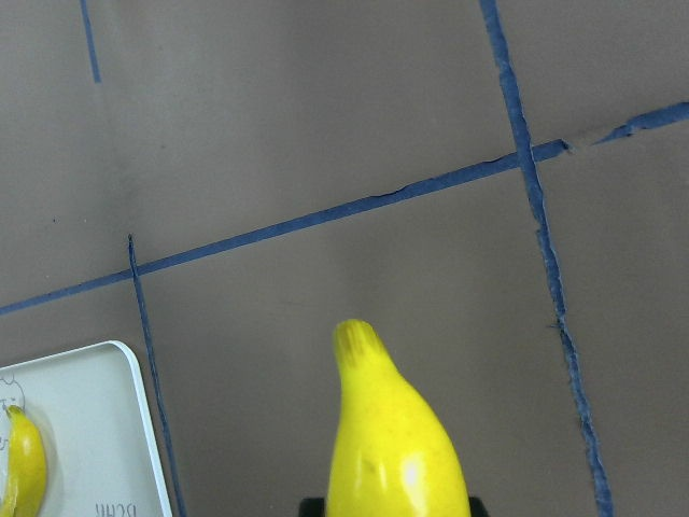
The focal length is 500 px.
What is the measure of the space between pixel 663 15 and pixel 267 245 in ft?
1.043

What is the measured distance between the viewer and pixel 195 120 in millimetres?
465

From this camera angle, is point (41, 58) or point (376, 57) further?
point (41, 58)

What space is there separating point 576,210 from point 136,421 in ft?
1.573

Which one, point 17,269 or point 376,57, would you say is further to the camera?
point 17,269

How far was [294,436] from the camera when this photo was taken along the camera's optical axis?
1.421ft

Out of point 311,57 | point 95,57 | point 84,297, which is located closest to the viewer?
point 311,57

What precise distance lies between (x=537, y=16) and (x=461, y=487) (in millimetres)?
296

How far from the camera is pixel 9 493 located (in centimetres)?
58.7

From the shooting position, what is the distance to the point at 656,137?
287mm

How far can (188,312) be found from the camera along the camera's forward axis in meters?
0.487

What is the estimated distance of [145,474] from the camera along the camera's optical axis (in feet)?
1.749

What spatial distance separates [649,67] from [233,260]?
34.4cm

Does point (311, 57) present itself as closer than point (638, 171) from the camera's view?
No

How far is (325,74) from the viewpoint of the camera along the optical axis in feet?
1.287

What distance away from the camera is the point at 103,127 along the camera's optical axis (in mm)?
532

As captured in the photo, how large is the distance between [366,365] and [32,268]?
2.022 ft

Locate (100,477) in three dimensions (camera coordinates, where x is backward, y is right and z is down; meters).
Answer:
(-0.574, -0.284, 0.255)

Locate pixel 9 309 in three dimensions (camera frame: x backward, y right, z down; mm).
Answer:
(-654, -444, 70)

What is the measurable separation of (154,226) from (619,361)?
1.387ft

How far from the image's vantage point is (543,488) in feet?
1.085

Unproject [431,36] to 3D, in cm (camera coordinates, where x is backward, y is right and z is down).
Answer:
(-34.8, 6.0, -15.4)

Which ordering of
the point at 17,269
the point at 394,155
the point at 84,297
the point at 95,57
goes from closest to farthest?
the point at 394,155, the point at 95,57, the point at 84,297, the point at 17,269
